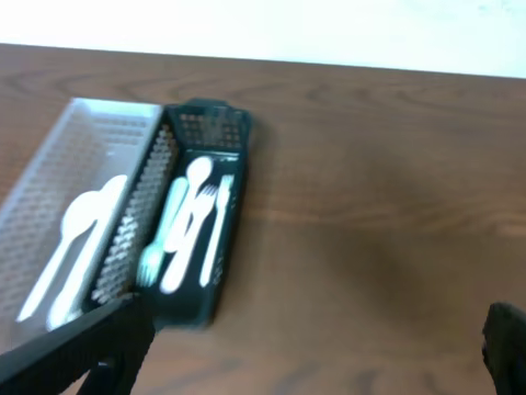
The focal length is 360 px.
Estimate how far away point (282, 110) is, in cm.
61.3
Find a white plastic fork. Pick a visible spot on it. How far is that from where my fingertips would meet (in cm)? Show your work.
Where the fingertips would meet: at (314, 326), depth: about 9.5 cm
White plastic fork: at (203, 203), depth: about 49.5 cm
Forward = object depth - fingertip depth = 49.5 - 9.5 = 40.0 cm
Right of the fingertips: about -15.6 cm
Down from the fingertips: about -2.4 cm
Total distance = sqrt(forward^2 + right^2 + down^2) = sqrt(40.0^2 + (-15.6)^2 + (-2.4)^2) = 43.0 cm
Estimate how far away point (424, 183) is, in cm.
54.3
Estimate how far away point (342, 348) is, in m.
0.411
